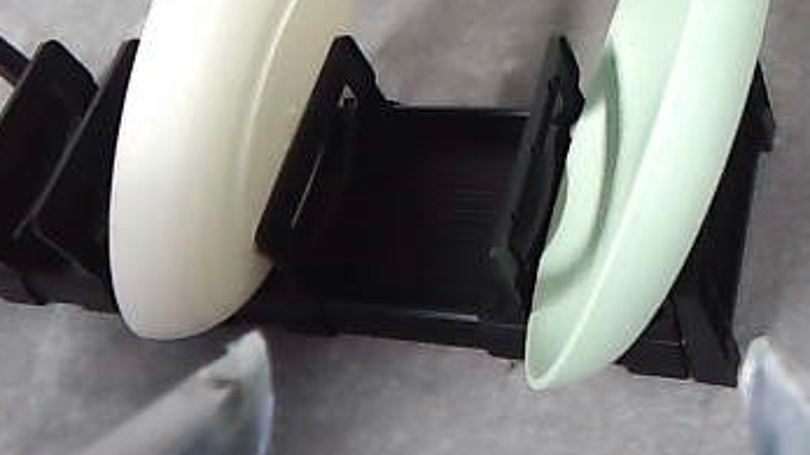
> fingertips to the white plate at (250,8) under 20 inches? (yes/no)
Yes
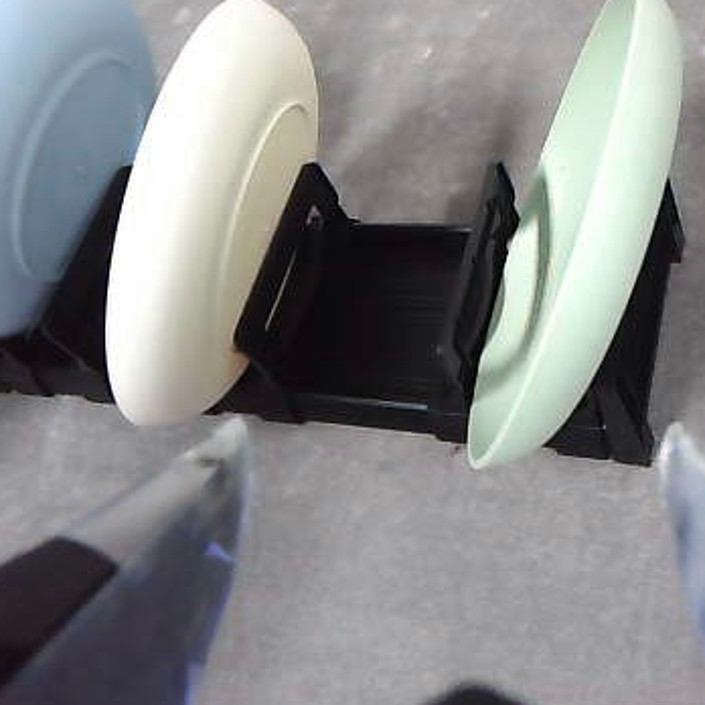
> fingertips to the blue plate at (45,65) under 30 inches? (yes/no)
Yes
